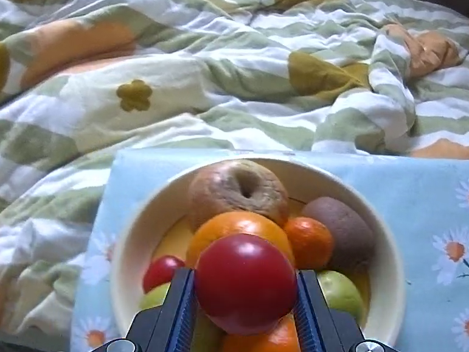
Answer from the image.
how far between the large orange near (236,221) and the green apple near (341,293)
They're about 7.8 cm apart.
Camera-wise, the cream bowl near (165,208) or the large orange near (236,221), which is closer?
the large orange
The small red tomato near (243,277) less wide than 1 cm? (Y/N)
N.
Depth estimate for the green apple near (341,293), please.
21.0 cm, roughly.
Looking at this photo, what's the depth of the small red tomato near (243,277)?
That's 10.5 cm.
